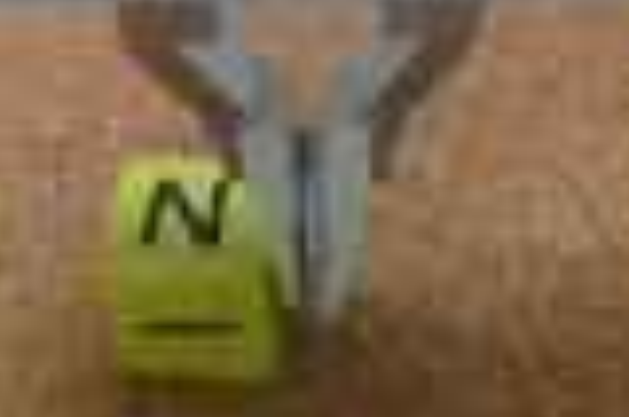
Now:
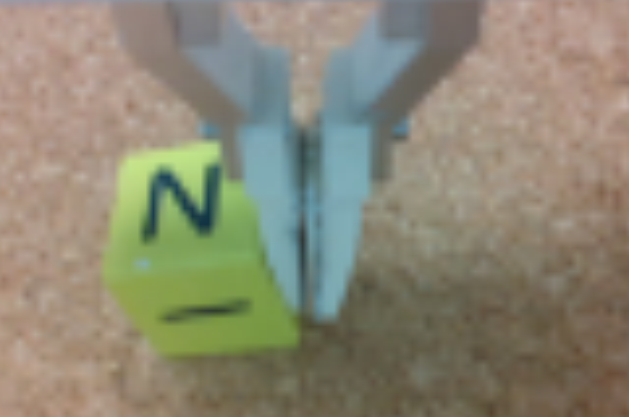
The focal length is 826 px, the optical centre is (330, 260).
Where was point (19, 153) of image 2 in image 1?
out of view
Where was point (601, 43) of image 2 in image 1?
[54, 130]
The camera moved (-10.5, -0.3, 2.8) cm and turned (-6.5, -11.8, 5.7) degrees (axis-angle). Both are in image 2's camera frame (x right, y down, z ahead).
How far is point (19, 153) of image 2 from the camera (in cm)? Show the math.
Same point in image 1: out of view, so can't triangulate
Estimated depth ~ 25.0 cm
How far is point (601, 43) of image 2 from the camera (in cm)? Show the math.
Same point in image 1: (54, 130)
Lens distortion: small
Corrected for the turn = (54, 130) rotated by (6.5, 11.8, -5.7) degrees = (214, 60)
Disparity in x = 214 - 601 = -387 px
Pixels from centre = 214 - 330 = -116 px
Depth = (focal length * move right - pixels from centre * move ahead) / disparity = (826 * (-10.5) - (-116) * 2.8) / (-387) = (-8673 - (-324.8)) / (-387) = -8348.2 / (-387) = 21.6 cm
